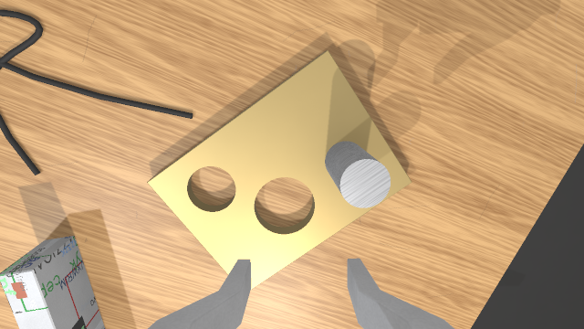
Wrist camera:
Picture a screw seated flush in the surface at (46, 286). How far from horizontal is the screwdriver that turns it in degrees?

Approximately 0°.

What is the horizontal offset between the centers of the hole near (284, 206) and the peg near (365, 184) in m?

Approximately 0.057 meters.

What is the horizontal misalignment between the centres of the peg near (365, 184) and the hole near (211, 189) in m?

Approximately 0.101 meters.

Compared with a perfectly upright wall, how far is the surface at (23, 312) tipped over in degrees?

Approximately 90°.

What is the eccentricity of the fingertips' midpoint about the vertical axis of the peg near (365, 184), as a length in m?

Approximately 0.047 meters.

